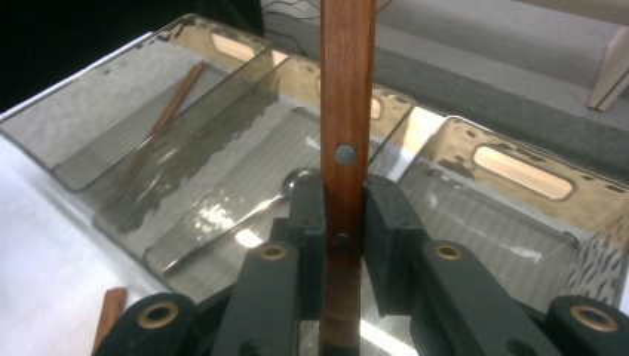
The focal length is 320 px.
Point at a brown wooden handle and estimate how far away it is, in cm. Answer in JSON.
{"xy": [347, 15], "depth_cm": 7.7}
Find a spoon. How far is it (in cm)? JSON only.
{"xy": [263, 205], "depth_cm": 33.7}
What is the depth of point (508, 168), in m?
0.299
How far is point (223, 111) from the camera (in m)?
0.323
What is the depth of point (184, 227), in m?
0.325
